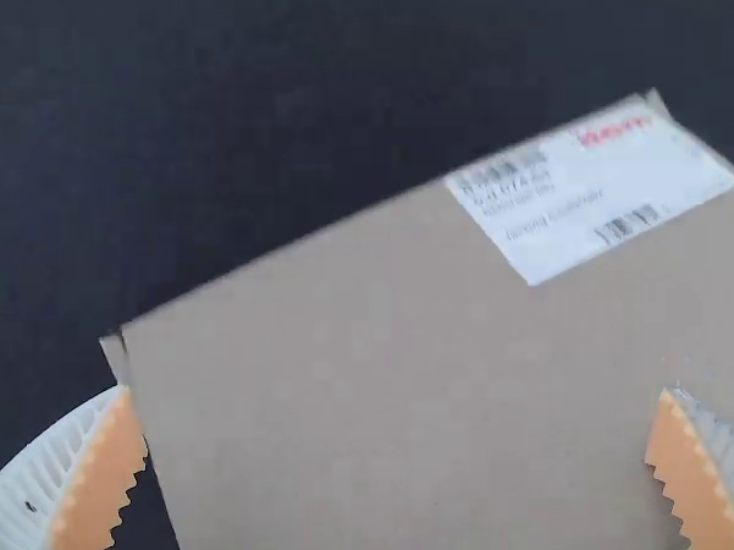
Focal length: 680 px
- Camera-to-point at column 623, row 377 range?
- 14.9 cm
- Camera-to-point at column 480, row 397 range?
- 15.5 cm
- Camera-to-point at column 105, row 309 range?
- 25.3 cm
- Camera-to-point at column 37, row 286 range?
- 25.3 cm
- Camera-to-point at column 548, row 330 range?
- 16.3 cm
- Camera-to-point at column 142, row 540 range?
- 23.8 cm
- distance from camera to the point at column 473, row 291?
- 17.6 cm
